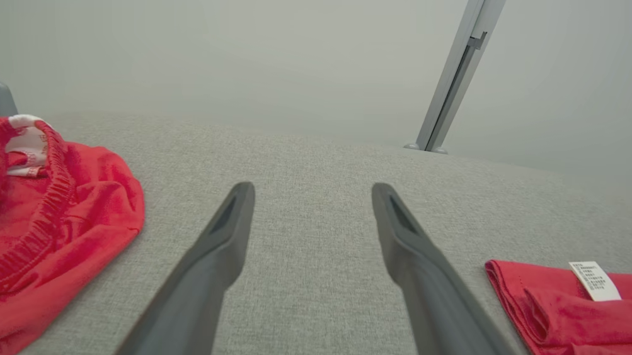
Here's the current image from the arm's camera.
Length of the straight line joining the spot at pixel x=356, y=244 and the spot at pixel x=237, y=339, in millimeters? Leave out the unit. 107
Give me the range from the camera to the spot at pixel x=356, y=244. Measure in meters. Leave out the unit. 0.24
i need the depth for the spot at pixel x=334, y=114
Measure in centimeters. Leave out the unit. 69
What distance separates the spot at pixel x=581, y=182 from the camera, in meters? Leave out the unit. 0.41
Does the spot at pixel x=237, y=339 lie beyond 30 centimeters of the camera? no
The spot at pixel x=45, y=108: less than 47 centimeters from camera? no
